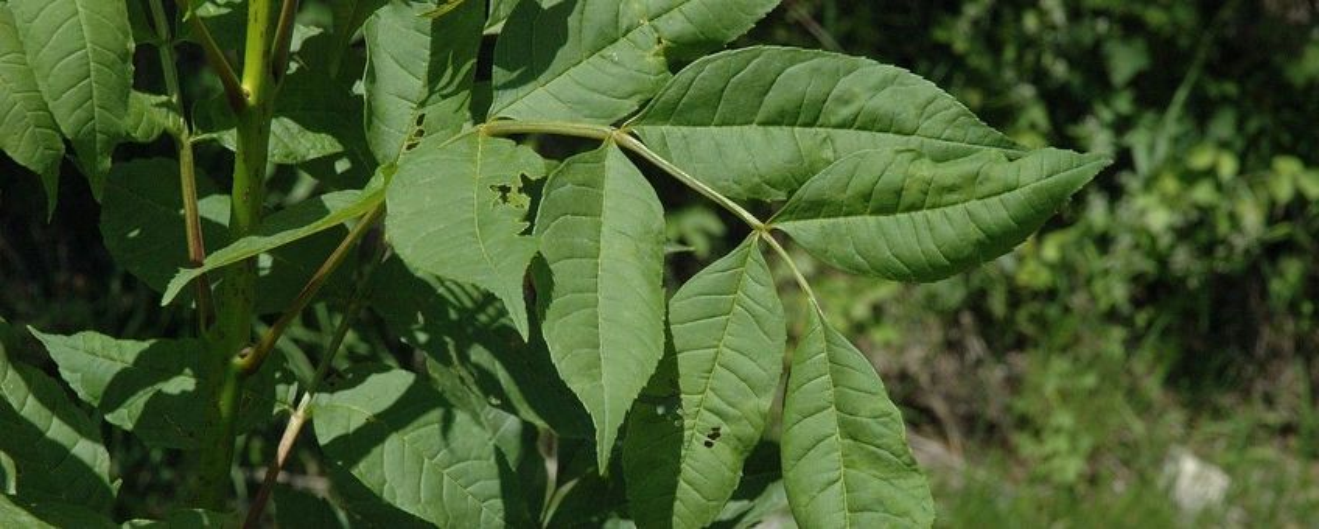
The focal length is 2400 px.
the sunlit leaf at 930,209 - width = 1.4 inches
the sunlit leaf at 930,209 length estimate = 3.8 inches
real length of the green leaflet at 800,119 = 4.3 inches
width across the green leaflet at 800,119 = 1.5 inches
the sunlit leaf at 930,209 z-depth = 27.0 inches
depth to the green leaflet at 800,119 = 27.2 inches
